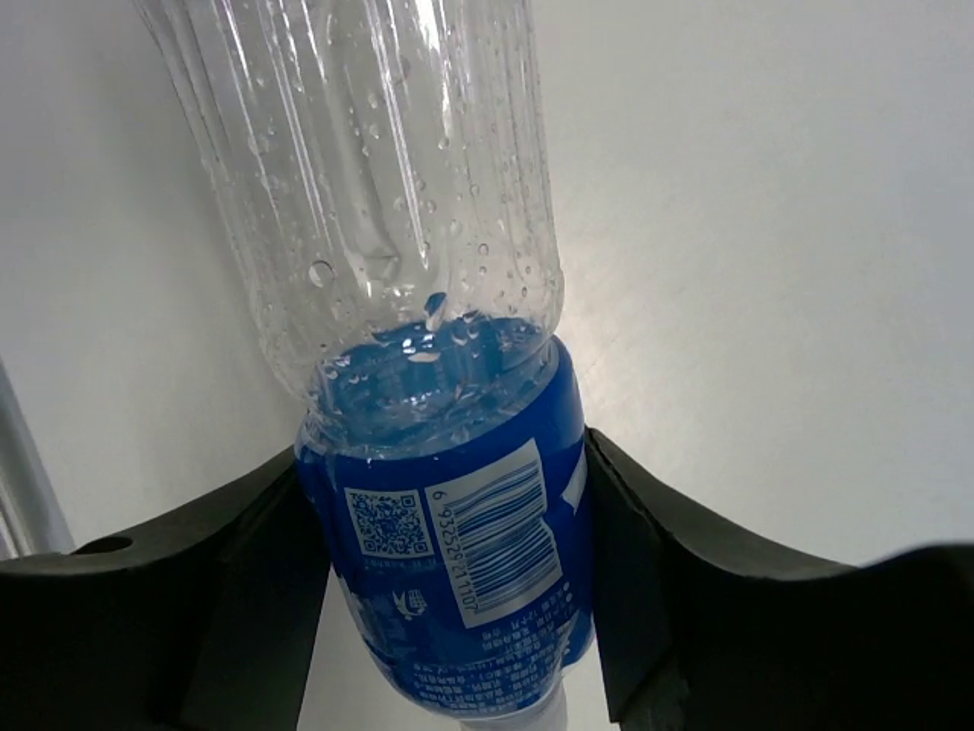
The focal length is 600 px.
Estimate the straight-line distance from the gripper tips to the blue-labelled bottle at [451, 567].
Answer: About 5.5 cm from the blue-labelled bottle at [451, 567].
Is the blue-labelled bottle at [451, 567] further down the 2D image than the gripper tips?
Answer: Yes.
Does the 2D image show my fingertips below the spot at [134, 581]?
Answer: No.
